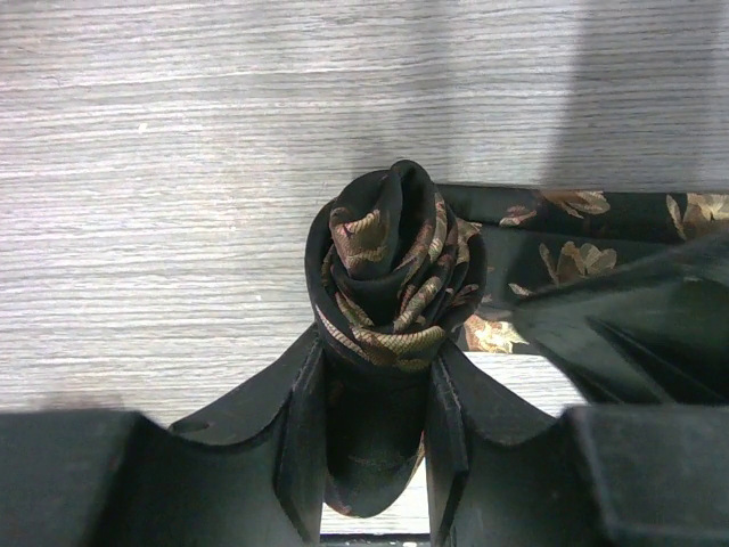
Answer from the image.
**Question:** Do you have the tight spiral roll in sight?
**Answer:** yes

